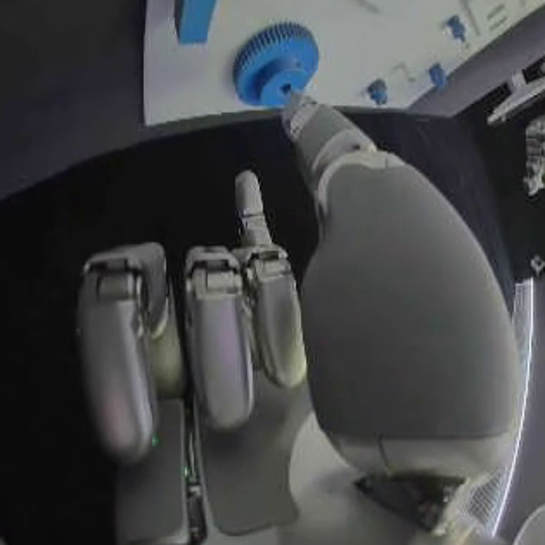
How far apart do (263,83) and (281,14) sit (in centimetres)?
3.7

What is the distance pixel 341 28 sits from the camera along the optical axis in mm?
115

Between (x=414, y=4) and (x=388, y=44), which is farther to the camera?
(x=388, y=44)

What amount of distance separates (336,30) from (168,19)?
107 millimetres

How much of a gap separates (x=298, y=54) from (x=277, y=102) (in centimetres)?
3.3

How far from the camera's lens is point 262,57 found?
11.4 centimetres

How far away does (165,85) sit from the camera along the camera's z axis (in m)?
0.11

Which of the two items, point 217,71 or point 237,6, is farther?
point 217,71

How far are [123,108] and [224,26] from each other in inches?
2.99

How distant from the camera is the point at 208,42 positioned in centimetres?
9.8

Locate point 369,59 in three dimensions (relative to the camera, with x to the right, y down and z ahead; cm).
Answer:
(8.2, -14.9, 15.8)

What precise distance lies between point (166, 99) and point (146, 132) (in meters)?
0.04

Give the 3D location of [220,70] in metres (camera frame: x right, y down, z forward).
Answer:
(-0.036, -0.098, 0.121)

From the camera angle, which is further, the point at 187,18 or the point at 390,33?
the point at 390,33

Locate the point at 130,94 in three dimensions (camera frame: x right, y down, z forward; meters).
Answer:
(-0.089, -0.080, 0.111)

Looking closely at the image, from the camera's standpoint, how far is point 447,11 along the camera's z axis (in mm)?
105

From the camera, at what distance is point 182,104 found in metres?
0.14

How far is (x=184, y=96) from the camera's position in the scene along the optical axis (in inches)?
5.08

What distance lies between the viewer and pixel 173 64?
0.337ft

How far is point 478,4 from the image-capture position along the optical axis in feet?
0.29

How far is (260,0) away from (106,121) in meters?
0.11
